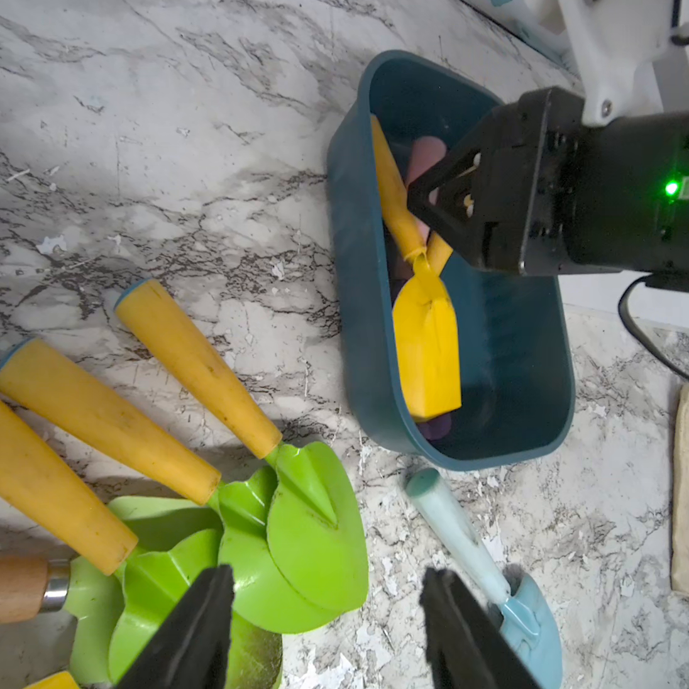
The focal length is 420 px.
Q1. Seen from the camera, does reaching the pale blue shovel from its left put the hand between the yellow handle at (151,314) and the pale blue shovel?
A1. yes

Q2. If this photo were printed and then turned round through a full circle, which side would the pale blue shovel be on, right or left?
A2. right

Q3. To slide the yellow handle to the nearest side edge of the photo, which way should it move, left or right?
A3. left

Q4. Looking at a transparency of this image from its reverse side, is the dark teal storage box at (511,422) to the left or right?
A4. left

